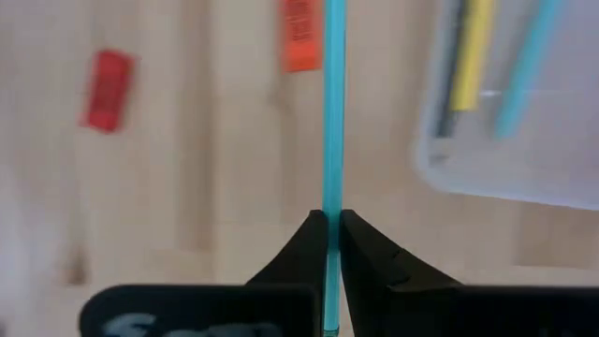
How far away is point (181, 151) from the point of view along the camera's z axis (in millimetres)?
195

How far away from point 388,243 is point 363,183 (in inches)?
4.49

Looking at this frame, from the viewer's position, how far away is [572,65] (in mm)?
169

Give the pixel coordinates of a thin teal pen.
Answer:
[332,112]

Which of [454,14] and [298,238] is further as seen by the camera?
[454,14]

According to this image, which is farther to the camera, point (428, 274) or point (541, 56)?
point (541, 56)

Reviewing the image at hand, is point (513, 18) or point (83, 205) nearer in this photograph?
point (513, 18)

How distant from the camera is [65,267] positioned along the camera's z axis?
0.703 ft

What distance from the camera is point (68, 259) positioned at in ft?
0.700

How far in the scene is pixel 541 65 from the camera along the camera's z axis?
0.170 meters

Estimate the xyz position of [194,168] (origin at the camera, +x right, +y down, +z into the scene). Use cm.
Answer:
(-6.9, -0.1, 19.6)

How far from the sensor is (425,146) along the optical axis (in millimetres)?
181

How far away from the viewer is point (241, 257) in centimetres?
20.3

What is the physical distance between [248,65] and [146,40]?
0.217ft

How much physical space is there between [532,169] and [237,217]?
18.3cm

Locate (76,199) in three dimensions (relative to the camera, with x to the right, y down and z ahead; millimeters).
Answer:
(-154, 21, 206)

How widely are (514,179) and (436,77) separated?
0.077 meters

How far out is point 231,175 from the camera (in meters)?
0.195
